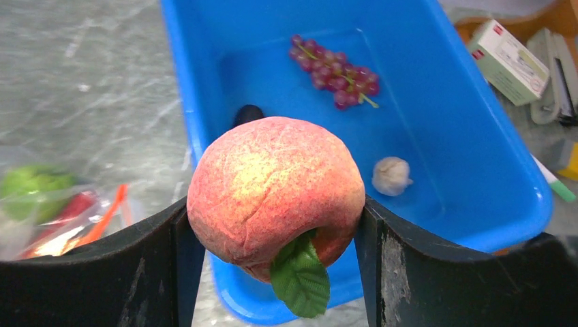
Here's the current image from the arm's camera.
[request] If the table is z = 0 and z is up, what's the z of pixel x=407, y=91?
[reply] 3.3 centimeters
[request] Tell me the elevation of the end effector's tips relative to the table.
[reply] 22.8 centimeters
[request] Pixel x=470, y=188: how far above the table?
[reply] 5.8 centimeters
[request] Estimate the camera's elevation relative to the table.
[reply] 37.5 centimeters
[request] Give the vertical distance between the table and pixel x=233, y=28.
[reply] 4.5 centimeters
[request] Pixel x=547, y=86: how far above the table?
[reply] 3.3 centimeters
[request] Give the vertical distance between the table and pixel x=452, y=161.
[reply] 5.1 centimeters
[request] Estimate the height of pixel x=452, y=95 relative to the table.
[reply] 9.0 centimeters
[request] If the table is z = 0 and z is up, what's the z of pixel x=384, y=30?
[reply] 4.6 centimeters
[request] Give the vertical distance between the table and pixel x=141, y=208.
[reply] 0.0 centimeters
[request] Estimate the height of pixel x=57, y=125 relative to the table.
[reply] 0.0 centimeters
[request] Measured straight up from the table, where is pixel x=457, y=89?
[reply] 9.8 centimeters
